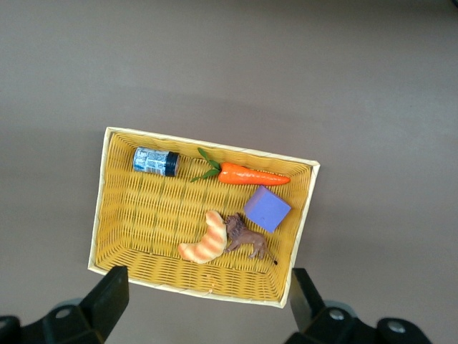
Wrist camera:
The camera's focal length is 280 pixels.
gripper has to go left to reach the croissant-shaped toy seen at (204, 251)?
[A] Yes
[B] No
[A]
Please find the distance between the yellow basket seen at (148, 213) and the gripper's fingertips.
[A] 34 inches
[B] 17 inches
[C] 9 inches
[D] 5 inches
[B]
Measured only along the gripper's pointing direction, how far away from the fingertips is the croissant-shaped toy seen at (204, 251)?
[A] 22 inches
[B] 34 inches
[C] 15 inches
[C]
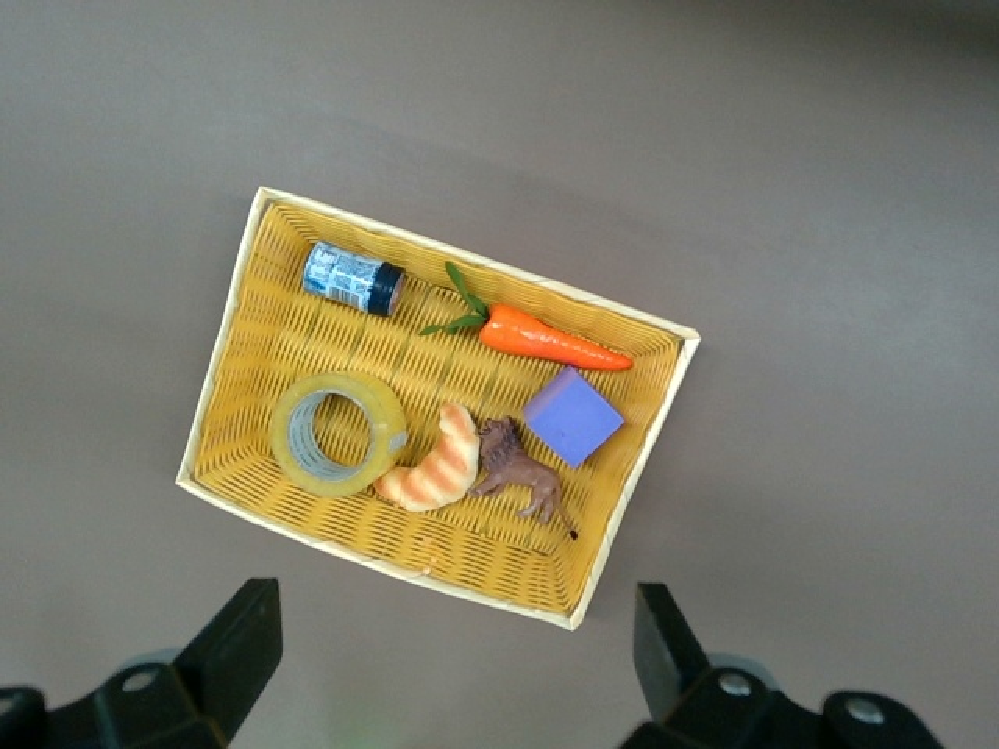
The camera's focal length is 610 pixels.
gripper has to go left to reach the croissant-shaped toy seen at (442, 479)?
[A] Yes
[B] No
[A]
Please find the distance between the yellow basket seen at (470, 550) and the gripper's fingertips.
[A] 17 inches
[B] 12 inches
[A]
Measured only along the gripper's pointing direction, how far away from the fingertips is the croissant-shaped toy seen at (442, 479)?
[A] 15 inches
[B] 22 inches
[A]
